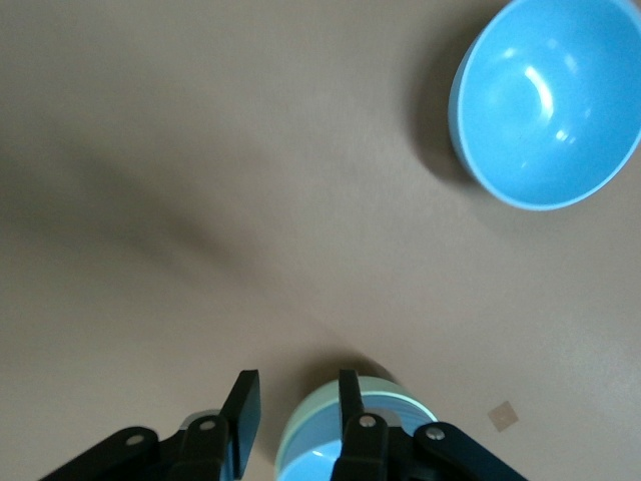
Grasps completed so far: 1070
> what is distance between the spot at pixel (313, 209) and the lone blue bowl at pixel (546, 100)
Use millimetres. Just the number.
187
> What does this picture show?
A black two-fingered gripper is above a pale surface, with a blue bowl at the upper right and a bowl with a pale green rim and blue inside between its fingers.
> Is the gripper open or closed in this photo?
It is open
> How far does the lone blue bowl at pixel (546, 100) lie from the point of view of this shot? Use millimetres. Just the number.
281
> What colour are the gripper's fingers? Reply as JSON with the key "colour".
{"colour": "black"}
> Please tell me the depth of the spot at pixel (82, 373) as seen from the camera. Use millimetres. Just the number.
305
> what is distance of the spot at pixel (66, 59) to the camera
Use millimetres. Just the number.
243
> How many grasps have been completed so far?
So far, 1070 grasps have been completed.
